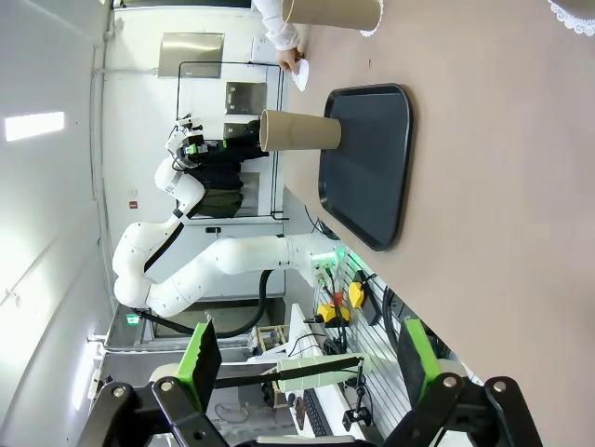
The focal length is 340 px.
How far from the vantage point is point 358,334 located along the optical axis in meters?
0.940

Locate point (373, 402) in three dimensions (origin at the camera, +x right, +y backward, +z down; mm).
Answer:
(204, -835, 467)

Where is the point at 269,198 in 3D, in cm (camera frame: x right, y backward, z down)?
(-40.4, -451.3, -46.1)

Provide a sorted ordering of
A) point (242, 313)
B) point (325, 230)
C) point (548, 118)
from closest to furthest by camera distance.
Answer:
point (548, 118) → point (325, 230) → point (242, 313)

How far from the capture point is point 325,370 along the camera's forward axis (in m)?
0.756

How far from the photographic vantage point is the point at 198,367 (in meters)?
0.112

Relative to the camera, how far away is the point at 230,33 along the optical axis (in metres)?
3.763

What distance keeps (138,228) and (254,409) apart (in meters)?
2.707

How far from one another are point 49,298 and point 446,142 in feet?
10.458

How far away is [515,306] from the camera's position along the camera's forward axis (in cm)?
27.8

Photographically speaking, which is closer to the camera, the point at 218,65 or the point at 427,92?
the point at 427,92

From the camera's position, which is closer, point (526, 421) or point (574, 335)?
point (526, 421)

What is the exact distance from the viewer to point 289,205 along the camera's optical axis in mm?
4334

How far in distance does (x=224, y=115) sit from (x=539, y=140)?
4255mm

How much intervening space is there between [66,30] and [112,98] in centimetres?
138.7

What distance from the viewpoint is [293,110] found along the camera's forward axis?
40.15 inches

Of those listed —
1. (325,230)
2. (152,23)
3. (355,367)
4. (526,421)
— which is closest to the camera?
(526,421)

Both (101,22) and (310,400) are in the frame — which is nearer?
(310,400)

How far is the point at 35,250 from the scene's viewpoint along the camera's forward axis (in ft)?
7.169

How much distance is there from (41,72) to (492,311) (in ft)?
10.780

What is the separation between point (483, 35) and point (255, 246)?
0.826m

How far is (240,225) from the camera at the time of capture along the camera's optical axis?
14.722ft

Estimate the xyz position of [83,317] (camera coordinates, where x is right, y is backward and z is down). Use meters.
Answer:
(-2.388, -3.119, 0.927)
